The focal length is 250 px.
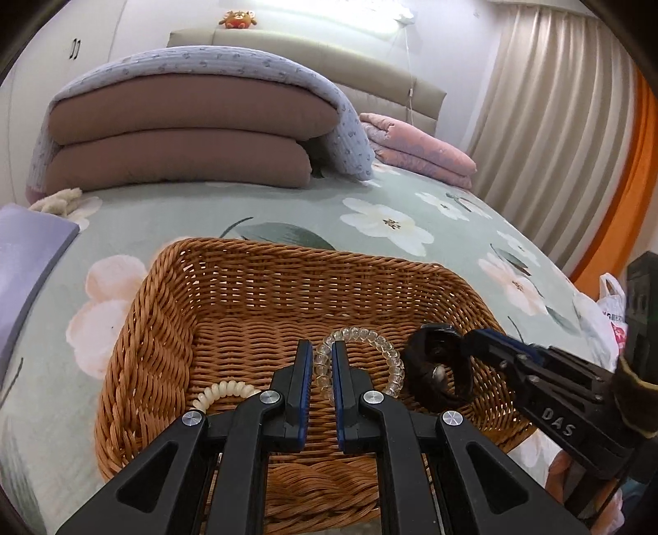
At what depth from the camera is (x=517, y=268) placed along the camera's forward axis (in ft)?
1.707

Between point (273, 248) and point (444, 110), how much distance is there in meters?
2.195

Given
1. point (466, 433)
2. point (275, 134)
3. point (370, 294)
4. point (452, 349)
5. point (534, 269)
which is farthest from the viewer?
point (534, 269)

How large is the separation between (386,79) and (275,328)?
5.737 feet

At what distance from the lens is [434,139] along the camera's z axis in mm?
1038

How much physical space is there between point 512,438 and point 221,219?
1.354ft

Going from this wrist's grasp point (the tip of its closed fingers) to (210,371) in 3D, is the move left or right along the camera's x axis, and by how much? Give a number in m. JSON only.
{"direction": "left", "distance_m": 0.080}

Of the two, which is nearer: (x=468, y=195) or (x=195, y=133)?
(x=195, y=133)

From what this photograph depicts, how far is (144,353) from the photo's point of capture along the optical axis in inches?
4.33

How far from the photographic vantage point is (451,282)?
0.244 metres

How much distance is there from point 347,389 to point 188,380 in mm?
123

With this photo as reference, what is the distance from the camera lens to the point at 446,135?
1.720 metres

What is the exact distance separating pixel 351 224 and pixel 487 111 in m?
2.125

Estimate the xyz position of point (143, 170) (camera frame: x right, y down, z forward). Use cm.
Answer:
(-33.8, -20.9, 35.1)

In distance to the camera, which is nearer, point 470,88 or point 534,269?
point 534,269

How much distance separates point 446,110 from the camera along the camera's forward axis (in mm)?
1559

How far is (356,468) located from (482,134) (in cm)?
234.1

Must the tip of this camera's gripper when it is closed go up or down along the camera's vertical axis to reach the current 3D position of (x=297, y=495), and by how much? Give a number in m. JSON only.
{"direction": "down", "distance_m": 0.075}

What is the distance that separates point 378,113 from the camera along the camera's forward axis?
135.4cm

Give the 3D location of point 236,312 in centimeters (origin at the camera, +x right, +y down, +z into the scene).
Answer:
(-7.4, 2.5, 20.5)

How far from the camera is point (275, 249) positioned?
19.8 centimetres

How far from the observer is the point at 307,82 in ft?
1.256

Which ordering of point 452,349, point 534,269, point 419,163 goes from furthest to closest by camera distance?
point 419,163 > point 534,269 > point 452,349

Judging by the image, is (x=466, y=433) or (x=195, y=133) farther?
(x=195, y=133)

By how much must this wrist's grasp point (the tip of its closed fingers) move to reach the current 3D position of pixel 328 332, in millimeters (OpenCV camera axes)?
(4, 9, 87)

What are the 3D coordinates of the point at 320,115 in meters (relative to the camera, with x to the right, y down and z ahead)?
(-0.008, -0.338, 0.435)

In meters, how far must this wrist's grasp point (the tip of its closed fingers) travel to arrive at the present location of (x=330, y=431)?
0.066
